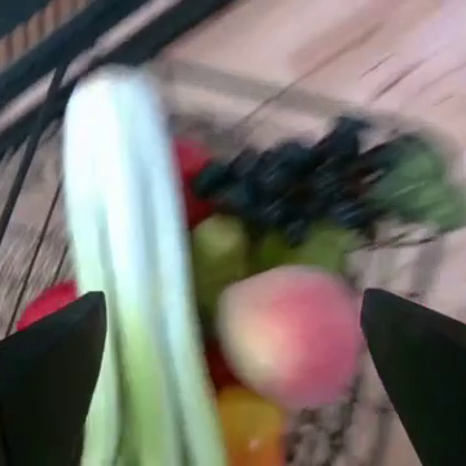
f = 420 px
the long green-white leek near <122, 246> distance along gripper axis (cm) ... 10
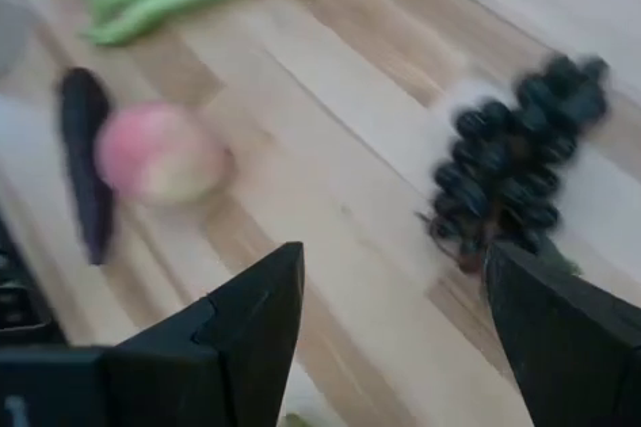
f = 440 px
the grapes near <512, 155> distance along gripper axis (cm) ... 13
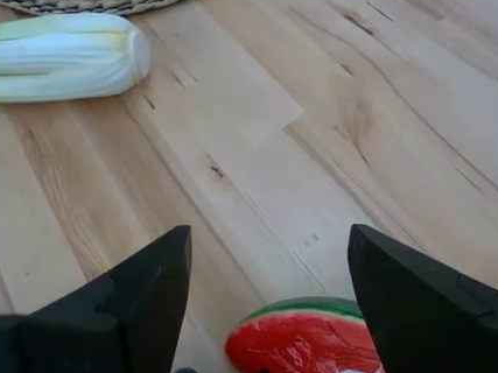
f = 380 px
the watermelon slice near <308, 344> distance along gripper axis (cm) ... 4
